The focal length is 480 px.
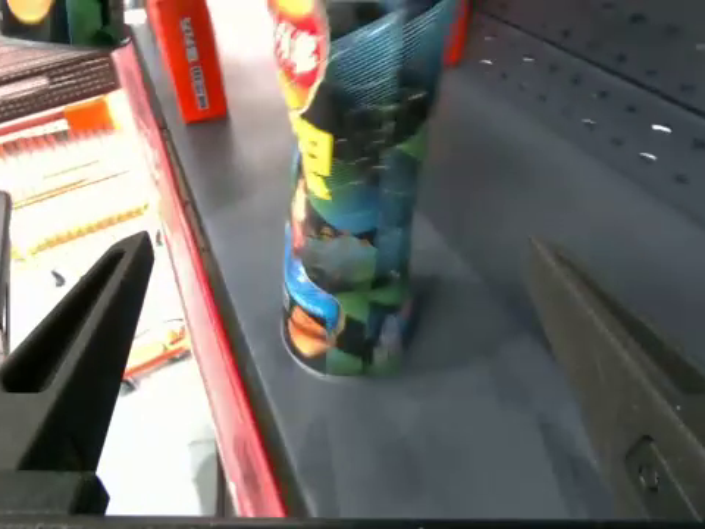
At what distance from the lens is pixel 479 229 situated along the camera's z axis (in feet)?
1.060

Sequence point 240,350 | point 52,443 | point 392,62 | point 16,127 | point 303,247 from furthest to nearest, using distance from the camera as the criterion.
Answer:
1. point 16,127
2. point 240,350
3. point 303,247
4. point 392,62
5. point 52,443

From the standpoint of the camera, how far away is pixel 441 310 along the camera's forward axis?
0.275 m

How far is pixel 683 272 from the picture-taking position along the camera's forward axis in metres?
0.299

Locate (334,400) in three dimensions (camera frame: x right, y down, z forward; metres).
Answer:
(-0.009, 0.065, 0.230)

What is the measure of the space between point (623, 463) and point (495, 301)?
0.194m

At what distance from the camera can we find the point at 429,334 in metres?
0.263

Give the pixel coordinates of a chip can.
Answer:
(353,221)

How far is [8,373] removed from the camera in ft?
0.239

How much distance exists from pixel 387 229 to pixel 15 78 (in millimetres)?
736

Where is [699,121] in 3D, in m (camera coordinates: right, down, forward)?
(0.206, -0.085, 0.303)

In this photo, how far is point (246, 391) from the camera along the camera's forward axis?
23.5 centimetres

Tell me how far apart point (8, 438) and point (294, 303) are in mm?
155

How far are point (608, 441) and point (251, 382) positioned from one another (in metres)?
0.174

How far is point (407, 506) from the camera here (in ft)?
0.657

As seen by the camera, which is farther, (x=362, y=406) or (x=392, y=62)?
(x=362, y=406)

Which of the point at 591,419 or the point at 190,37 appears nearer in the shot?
the point at 591,419

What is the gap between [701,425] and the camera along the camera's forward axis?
76mm
